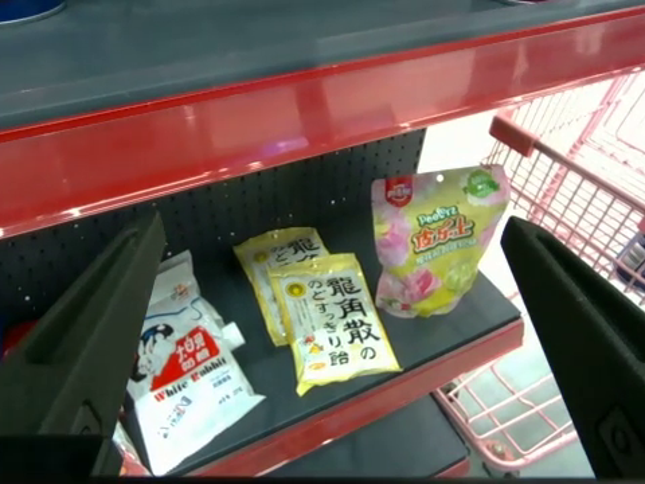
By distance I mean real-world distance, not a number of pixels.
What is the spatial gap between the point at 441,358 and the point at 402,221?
7.60 inches

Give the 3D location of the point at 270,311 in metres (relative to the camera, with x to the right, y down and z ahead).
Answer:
(-0.070, 0.094, 0.592)

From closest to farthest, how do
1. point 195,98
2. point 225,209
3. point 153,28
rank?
point 195,98
point 153,28
point 225,209

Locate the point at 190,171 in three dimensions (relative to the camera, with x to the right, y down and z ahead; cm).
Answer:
(-6.0, -3.2, 19.7)

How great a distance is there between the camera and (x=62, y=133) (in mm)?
172

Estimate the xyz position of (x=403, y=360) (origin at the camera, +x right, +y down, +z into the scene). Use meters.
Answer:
(0.104, 0.152, 0.565)

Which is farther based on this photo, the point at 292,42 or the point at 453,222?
the point at 453,222

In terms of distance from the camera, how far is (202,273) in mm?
648

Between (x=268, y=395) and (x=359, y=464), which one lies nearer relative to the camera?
(x=268, y=395)

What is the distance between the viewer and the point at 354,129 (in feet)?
0.741

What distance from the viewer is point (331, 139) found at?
0.222 meters

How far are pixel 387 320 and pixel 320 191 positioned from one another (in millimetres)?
228

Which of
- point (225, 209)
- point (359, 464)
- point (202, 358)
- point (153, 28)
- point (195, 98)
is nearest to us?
point (195, 98)

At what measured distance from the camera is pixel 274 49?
0.689 feet

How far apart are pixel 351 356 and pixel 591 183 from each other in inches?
13.45

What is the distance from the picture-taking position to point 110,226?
0.574 m

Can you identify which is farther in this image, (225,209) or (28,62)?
(225,209)

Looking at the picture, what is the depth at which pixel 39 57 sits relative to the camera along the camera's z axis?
0.701 ft

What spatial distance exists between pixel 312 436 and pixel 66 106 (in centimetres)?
45.8

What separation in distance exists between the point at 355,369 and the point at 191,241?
29.8cm

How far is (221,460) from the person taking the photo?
474mm

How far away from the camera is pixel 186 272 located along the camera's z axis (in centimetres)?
57.9

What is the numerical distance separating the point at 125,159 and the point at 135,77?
37 mm
